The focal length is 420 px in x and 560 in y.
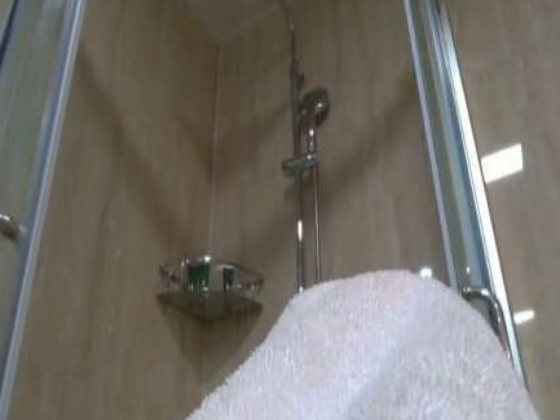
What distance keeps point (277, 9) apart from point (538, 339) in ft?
4.07

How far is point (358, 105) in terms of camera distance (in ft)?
4.26

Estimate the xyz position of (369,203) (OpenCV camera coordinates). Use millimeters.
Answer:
(247, -13, 1162)

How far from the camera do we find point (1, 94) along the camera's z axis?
0.52 meters

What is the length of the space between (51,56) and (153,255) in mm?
751

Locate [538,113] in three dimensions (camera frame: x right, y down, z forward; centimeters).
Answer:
(62.1, -17.5, 98.9)

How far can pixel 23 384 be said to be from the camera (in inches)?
33.65

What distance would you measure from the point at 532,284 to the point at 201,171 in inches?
41.64

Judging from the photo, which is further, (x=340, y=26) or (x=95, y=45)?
(x=340, y=26)

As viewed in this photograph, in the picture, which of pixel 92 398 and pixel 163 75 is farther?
pixel 163 75

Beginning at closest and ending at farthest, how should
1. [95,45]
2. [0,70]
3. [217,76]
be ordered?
[0,70] < [95,45] < [217,76]

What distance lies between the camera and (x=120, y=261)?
3.715 feet

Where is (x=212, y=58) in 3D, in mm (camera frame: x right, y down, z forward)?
(-262, -443, 1714)

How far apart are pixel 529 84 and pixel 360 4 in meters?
0.62

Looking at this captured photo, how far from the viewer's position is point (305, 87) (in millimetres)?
1442

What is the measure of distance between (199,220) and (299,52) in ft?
1.85

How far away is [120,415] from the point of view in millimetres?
1033

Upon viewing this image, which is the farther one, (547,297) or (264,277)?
(264,277)

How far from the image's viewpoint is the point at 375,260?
3.576 ft

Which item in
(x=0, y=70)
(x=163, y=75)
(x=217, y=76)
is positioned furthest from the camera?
(x=217, y=76)

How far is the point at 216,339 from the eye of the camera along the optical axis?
1332mm

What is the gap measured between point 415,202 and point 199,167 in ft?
2.50

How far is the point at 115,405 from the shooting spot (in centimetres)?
102.8
